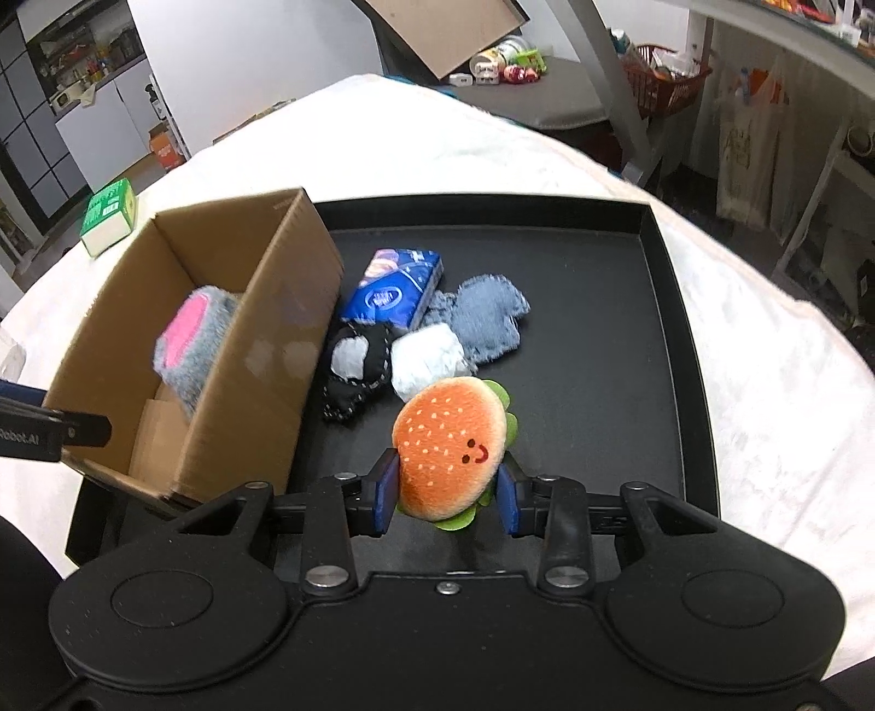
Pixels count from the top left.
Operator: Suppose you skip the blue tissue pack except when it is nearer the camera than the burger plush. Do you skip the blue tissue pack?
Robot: Yes.
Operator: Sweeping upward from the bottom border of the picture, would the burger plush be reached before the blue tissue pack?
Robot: Yes.
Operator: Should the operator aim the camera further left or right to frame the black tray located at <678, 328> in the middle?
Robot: Right.
